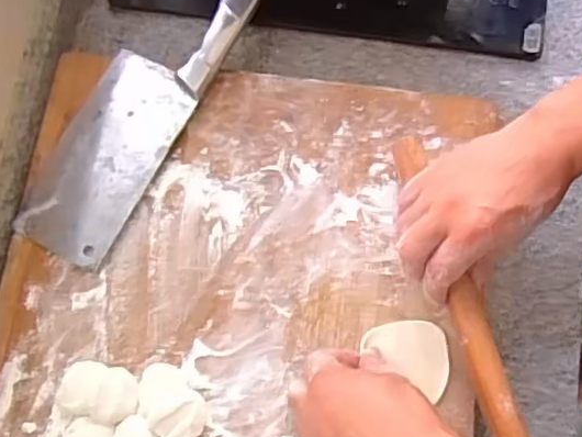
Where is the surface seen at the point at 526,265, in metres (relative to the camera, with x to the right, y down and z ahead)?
(0.201, 0.040, 0.544)

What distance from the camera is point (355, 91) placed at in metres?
0.577

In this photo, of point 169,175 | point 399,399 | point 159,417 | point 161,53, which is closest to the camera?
point 399,399

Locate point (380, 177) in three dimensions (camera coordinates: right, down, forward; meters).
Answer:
(0.076, -0.035, 0.552)

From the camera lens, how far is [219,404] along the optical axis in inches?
20.31

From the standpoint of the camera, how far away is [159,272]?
54.9cm

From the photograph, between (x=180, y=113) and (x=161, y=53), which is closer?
(x=180, y=113)

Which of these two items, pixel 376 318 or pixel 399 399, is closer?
pixel 399 399

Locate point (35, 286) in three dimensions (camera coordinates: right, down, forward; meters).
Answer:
(-0.206, 0.055, 0.553)

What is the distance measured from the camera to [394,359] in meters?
0.499

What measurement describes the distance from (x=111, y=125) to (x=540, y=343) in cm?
40.8

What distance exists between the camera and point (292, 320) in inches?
20.83

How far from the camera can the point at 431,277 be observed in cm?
46.8

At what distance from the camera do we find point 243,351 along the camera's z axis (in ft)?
1.727

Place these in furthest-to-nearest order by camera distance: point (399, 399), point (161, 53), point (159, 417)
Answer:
point (161, 53) > point (159, 417) > point (399, 399)

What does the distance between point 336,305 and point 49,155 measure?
11.01 inches

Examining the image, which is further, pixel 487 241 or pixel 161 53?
pixel 161 53

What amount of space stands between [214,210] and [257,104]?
10.1 centimetres

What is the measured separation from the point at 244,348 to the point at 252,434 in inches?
2.59

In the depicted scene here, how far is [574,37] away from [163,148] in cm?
38.8

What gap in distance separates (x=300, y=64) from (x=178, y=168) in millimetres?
151

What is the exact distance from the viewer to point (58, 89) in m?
0.602

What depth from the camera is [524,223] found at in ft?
1.454
